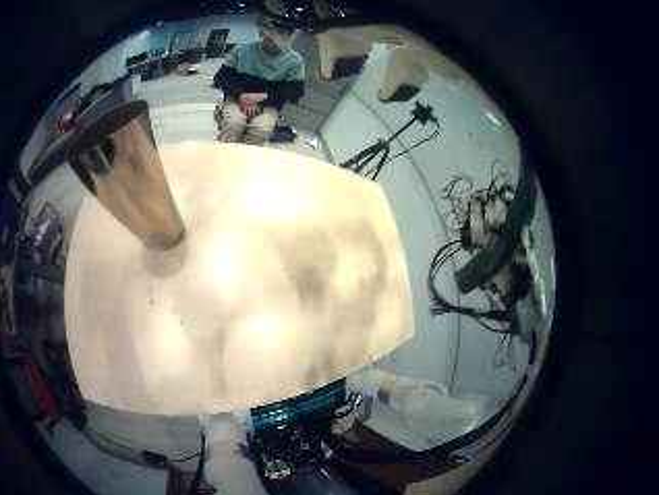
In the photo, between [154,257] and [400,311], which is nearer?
[154,257]

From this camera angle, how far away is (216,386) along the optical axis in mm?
173

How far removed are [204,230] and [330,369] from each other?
0.488 m

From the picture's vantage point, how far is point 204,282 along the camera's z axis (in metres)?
0.235

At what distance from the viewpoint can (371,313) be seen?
51.9 cm

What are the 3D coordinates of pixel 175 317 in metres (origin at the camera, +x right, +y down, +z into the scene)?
(-0.284, 0.129, 0.173)

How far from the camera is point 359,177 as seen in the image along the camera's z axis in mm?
775

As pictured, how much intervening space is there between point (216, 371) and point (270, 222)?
37.9 cm

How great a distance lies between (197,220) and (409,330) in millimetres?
916

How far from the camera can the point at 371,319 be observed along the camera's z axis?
0.511 meters

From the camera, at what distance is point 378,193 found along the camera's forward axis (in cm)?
84.7

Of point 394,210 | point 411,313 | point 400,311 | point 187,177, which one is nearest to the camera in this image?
point 187,177

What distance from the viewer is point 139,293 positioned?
13.7 cm

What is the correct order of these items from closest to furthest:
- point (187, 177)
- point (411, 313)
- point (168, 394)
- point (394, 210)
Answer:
point (168, 394), point (187, 177), point (411, 313), point (394, 210)

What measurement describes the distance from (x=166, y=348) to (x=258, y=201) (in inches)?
16.35

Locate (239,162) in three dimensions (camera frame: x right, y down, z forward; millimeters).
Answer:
(-244, -271, 390)

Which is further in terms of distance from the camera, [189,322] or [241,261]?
[241,261]

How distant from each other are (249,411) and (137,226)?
0.486m

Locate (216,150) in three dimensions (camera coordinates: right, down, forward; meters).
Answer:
(-0.309, -0.325, 0.358)

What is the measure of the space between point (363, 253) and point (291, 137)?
186.2cm

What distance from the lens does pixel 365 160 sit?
1.003 meters

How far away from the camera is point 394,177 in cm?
133.2

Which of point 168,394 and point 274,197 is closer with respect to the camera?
point 168,394
